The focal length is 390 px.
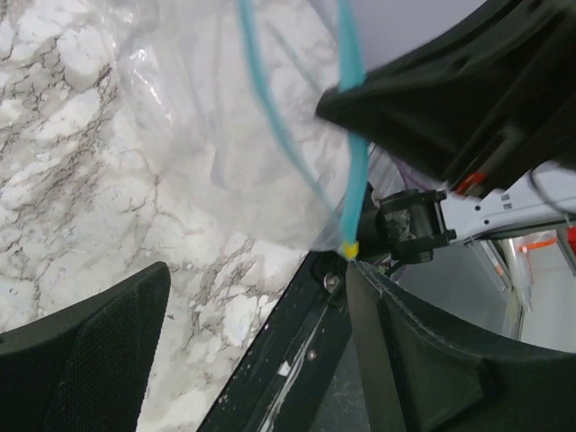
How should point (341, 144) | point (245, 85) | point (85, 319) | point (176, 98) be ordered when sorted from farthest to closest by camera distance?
point (341, 144), point (245, 85), point (176, 98), point (85, 319)

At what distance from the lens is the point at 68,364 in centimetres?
7.4

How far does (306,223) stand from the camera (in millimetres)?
525

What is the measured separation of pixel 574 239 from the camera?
1.231m

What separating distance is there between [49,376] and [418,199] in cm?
44.1

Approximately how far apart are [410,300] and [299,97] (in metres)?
0.505

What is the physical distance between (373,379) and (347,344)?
0.432 metres

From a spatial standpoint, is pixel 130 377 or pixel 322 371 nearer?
pixel 130 377

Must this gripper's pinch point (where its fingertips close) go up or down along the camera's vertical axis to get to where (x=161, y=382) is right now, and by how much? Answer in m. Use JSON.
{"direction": "down", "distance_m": 0.135}

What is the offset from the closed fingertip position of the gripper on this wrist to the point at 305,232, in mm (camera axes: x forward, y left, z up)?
(372, -35, -2)

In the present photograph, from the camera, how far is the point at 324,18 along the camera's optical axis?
653mm

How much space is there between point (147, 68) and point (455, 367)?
17.10 inches

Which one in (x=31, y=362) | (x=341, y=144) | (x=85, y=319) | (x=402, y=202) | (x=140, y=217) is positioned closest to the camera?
(x=31, y=362)

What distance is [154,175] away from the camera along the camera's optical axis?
1.294 ft

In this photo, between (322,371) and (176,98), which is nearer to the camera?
(176,98)

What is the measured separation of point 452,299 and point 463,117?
614mm

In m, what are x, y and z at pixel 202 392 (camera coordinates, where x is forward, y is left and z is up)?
(0.380, 0.084, -0.175)

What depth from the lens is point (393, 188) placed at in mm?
672

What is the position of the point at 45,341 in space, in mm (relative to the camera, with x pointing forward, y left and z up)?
(71, 46, -24)

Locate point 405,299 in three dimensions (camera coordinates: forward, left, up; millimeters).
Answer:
(103, -31, -22)

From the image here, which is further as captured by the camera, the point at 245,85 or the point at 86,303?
the point at 245,85

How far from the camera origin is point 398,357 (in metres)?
0.090

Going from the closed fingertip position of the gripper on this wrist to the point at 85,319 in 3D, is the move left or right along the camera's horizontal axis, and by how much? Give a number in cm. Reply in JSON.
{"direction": "left", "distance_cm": 3.4}

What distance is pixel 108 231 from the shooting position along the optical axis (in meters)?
0.352

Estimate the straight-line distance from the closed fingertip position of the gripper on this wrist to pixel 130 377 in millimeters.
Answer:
59

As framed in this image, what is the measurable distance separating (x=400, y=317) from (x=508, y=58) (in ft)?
0.428

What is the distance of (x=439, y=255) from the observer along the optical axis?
0.728m
